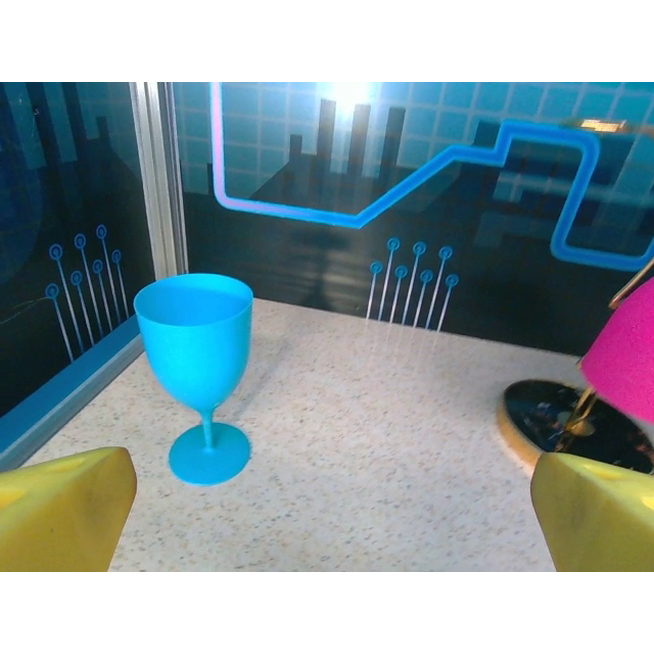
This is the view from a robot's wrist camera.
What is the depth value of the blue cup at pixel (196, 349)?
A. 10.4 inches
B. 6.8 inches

A

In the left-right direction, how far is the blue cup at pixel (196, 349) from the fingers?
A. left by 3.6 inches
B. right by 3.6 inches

A

